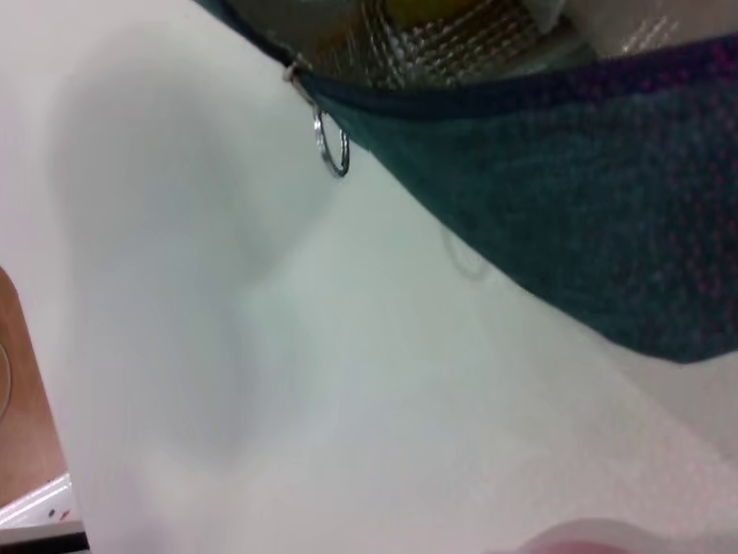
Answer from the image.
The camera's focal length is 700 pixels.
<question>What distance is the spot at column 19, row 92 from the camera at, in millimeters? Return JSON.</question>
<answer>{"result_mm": 338}</answer>
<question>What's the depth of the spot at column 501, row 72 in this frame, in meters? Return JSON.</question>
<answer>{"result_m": 0.252}</answer>
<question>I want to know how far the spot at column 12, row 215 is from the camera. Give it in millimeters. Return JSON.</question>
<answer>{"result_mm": 320}</answer>
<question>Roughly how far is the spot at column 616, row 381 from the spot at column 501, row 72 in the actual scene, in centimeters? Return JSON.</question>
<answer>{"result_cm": 11.5}</answer>
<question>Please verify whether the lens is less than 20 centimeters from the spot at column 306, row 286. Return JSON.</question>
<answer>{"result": false}</answer>
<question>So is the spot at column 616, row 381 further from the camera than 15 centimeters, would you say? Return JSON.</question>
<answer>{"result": true}</answer>
